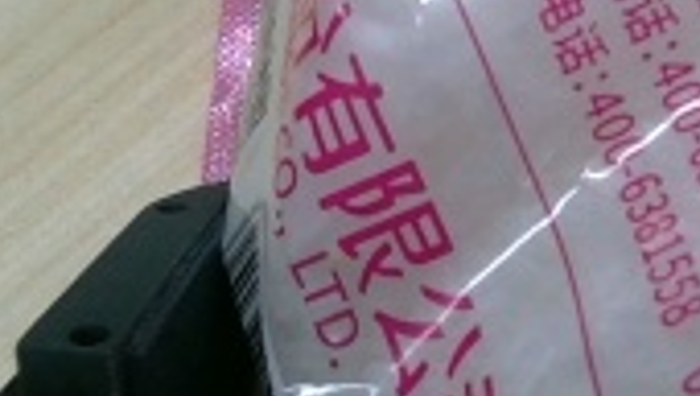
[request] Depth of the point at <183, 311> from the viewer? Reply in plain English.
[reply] The camera is separated from the point at <183, 311> by 7.0 cm.
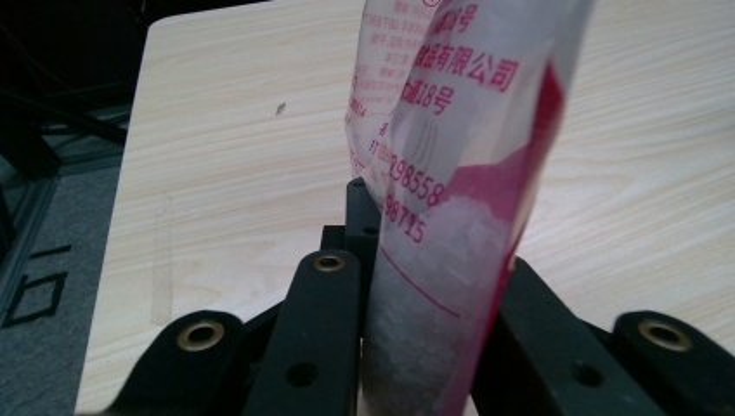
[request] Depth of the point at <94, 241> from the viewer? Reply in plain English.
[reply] The camera is separated from the point at <94, 241> by 98.6 cm.
